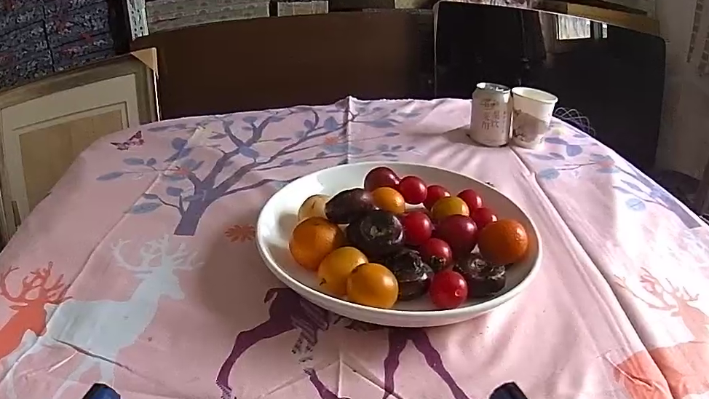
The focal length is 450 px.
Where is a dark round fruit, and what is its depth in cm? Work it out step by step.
Position in the image: (344, 207)
Edges: (326, 217), (370, 194)
Size in pixels = √((370 − 326)² + (217 − 194)²) = 50 px
Actual size ≈ 4.1 cm
Depth = focal length × actual size / size in pixels = 450 × 4.1 / 50 = 36.9 cm
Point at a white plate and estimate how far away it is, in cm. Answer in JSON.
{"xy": [279, 214], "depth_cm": 42.9}
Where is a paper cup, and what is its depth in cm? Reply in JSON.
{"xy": [534, 105], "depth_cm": 57.9}
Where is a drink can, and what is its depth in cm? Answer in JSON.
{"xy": [490, 99], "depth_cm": 59.5}
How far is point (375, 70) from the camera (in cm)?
128.9
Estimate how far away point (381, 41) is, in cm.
124.6
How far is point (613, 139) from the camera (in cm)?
128.8
